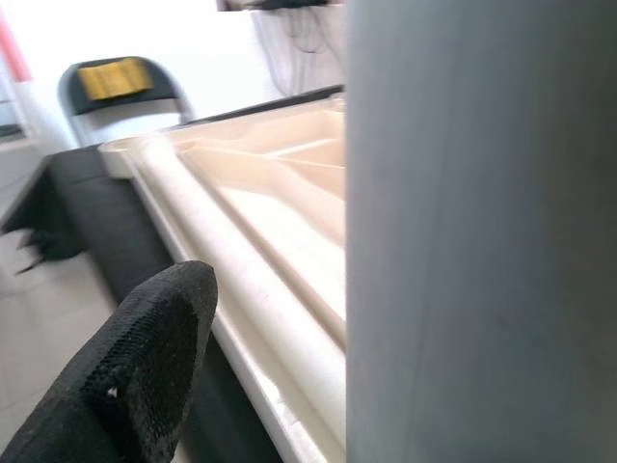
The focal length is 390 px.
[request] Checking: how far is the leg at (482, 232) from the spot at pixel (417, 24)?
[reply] approx. 2.3 inches
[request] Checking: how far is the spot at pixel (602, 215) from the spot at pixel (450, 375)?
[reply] approx. 1.5 inches
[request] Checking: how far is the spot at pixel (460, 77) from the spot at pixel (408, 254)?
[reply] approx. 1.2 inches
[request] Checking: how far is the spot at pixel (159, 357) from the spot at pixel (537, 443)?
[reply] approx. 2.7 inches
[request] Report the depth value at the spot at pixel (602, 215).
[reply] approx. 2.1 inches
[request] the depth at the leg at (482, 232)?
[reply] approx. 2.3 inches
